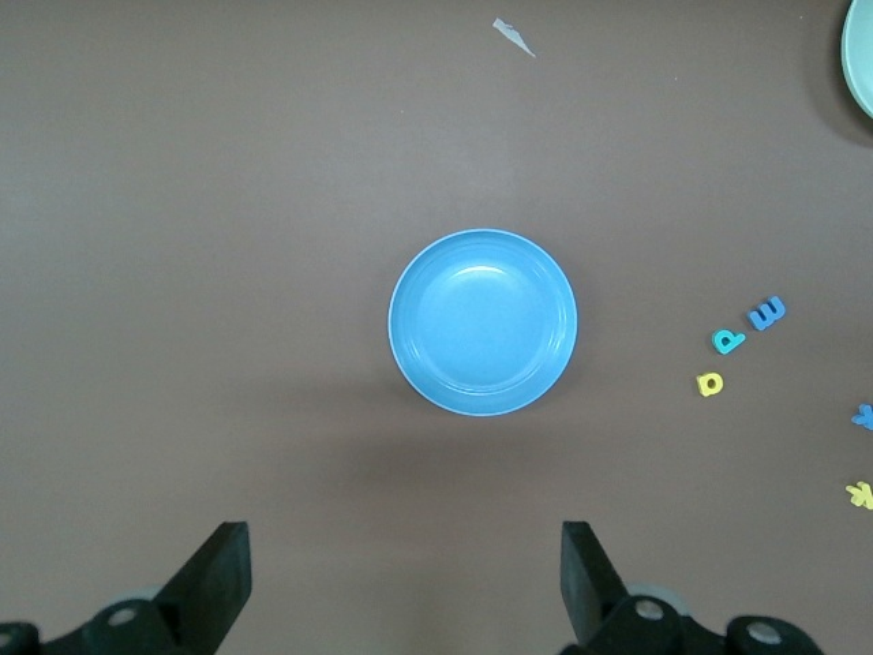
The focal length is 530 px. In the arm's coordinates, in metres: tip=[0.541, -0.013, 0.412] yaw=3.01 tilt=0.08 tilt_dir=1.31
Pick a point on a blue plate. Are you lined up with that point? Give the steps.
Blue plate: at (483, 306)
Going straight down, the gripper lands at: (435, 329)
Offset right in the image ~ 0.052 m
Offset up in the image ~ 0.023 m
Image right, in the arm's axes = (cos(yaw), sin(yaw)) = (cos(3.01), sin(3.01)) = (-0.991, 0.131)
Image up, in the arm's axes = (-sin(yaw), cos(yaw)) = (-0.131, -0.991)
Move = offset right * image right + offset up * image up = 0.052 * (-0.991, 0.131) + 0.023 * (-0.131, -0.991) = (-0.055, -0.016) m
New position = tip + move = (0.541, -0.013) + (-0.055, -0.016) = (0.486, -0.029) m
Length of the move = sqrt((-0.055)**2 + (-0.016)**2) = 0.057 m
Lined up (within 0.02 m)? 0.057 >= 0.02, so no
